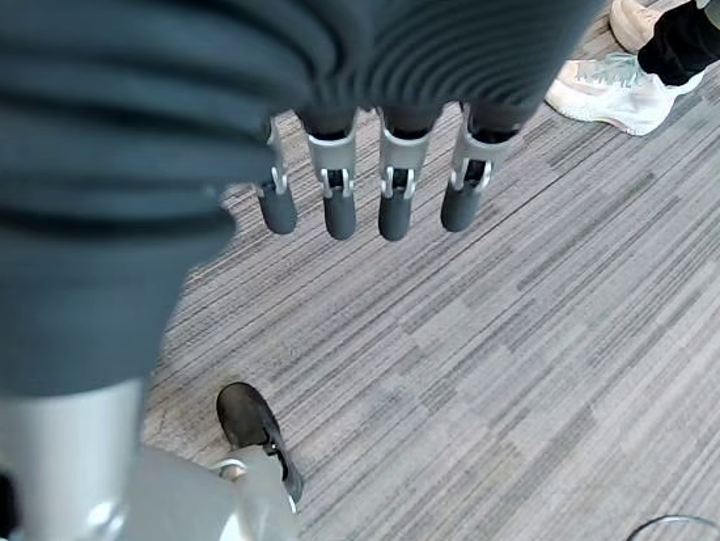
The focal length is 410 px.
What's the extra depth of the point at (410, 320) beyond the point at (278, 56)?
Answer: 63 centimeters
What's the extra depth of the point at (626, 177) beyond the point at (267, 290)?
Answer: 21 centimeters
distance camera the point at (176, 218)
Answer: 7 centimeters
